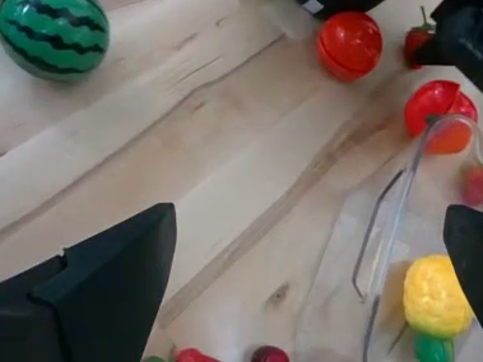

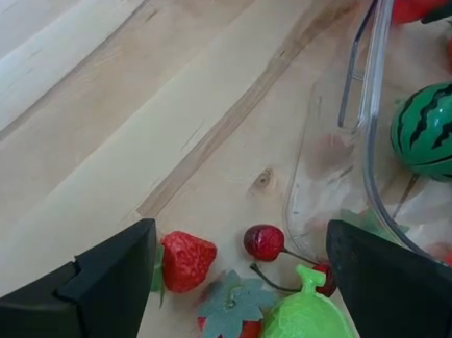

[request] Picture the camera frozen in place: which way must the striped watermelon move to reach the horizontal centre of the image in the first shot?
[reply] Right
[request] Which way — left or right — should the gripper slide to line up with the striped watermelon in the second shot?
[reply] Right
